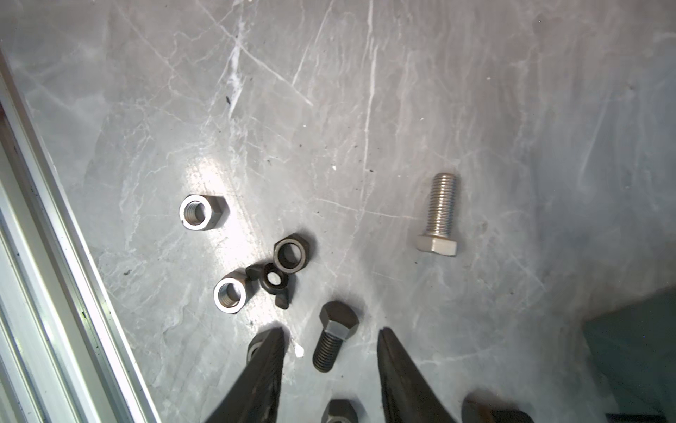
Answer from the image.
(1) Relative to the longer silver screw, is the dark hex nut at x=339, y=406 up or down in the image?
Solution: down
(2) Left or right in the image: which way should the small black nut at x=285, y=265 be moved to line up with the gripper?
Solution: right
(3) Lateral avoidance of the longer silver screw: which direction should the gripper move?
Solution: left
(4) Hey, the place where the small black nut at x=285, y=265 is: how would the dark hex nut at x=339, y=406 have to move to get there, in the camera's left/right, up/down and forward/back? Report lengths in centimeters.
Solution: left 3.8 cm, then up 9.4 cm, then back 0.2 cm
